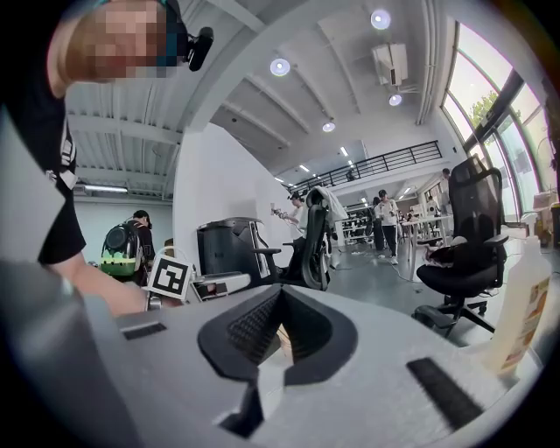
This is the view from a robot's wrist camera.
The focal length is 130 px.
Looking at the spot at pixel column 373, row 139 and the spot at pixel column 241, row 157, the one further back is the spot at pixel column 373, row 139.
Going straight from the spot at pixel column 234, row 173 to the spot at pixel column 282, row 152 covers 17.1 ft.
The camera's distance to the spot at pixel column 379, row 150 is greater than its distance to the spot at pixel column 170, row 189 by 5.3 ft.
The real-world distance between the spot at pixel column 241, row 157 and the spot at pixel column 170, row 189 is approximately 6.8 ft.
